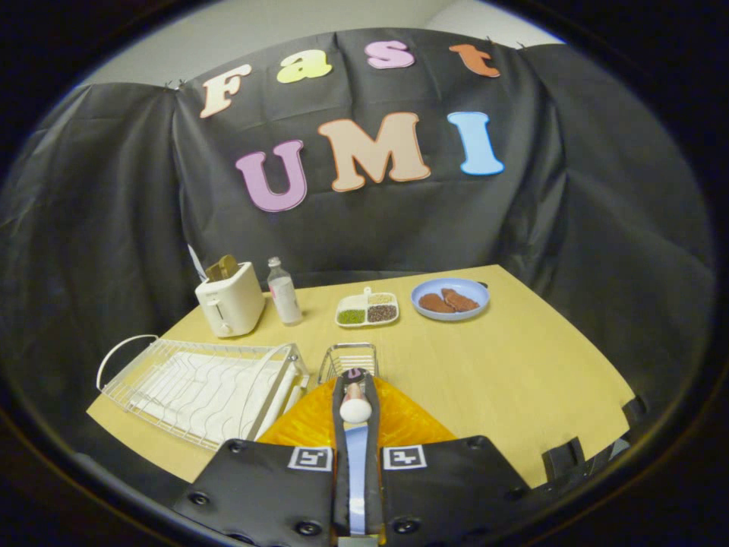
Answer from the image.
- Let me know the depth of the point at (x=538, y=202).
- 79.8 cm
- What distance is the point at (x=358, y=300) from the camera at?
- 69.8 cm
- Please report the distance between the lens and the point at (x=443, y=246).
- 90.5 cm
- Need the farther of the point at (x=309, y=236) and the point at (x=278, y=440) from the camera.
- the point at (x=309, y=236)
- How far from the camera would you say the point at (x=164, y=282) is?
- 84.9 cm
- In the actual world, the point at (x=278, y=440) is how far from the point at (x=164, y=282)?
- 116.0 cm
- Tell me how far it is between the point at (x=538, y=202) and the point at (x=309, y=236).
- 95.9 cm
